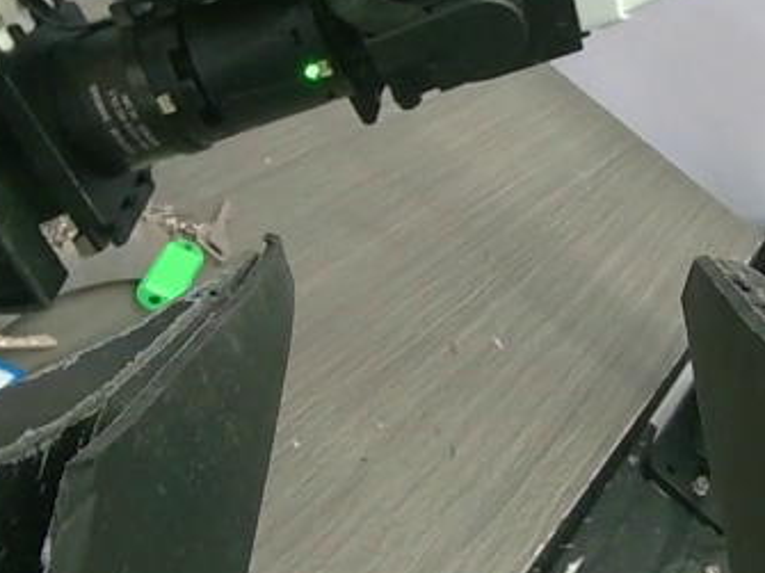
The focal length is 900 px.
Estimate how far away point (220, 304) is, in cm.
11.9
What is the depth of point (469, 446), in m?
0.492
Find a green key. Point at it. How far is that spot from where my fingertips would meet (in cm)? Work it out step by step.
Where the fingertips would meet: pixel (495, 283), depth ≈ 14.9 cm
Green key: pixel (172, 272), depth ≈ 47.5 cm
Ahead = object depth − fingertip depth = 47.5 − 14.9 = 32.6 cm
Right of the fingertips ≈ -17.9 cm
Down from the fingertips ≈ 3.5 cm
Straight-line distance = √(ahead² + right² + down²) = √(32.6² + (-17.9)² + 3.5²) = 37.4 cm
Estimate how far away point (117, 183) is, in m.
0.340
